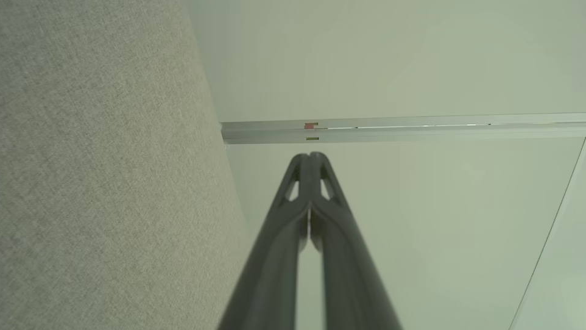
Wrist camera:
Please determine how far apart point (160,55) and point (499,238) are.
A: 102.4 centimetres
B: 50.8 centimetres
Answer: A
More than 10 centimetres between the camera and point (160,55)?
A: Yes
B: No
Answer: A
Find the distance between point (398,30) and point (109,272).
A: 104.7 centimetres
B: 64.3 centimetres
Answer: B
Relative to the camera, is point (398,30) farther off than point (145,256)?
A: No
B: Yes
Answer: B
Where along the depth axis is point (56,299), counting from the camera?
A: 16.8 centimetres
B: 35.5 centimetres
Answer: A
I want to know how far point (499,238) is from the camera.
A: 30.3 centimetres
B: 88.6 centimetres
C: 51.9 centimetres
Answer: B
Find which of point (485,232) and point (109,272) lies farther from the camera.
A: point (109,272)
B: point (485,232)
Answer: B
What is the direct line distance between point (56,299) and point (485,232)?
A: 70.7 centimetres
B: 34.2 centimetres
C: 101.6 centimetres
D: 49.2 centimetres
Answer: C
